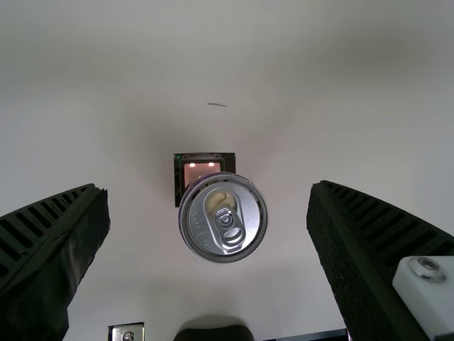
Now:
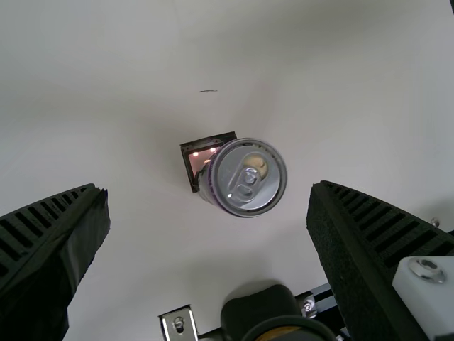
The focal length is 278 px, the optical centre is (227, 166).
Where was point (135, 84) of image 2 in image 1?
[144, 81]
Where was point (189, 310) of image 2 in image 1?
[142, 327]
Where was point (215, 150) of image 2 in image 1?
[212, 166]
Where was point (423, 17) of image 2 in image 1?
out of view
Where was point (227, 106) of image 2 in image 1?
[234, 126]
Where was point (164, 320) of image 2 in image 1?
[113, 331]
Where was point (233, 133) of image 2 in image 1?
[233, 154]
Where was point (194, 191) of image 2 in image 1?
[177, 205]
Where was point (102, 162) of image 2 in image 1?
[91, 153]
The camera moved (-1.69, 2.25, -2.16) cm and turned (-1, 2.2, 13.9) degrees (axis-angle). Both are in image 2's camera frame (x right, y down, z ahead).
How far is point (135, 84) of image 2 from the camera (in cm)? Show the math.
Match in image 1: (144, 81)
Lens distortion: small
With the camera's turn undone = (144, 81) rotated by (1, -2.2, -13.9) degrees = (113, 99)
Parallax in x = 113 − 135 = -22 px
Pixels from centre = 113 − 227 = -114 px
Depth = (focal length × move right − pixels from centre × move ahead) / parallax = (278 × (-1.69) − (-114) × (-2.16)) / (-22) = (-469.82 − 246.24) / (-22) = -716.06 / (-22) = 32.5 cm
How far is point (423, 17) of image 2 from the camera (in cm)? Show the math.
Match in image 1: out of view, so can't triangulate
Depth by eye ≈ 41.1 cm
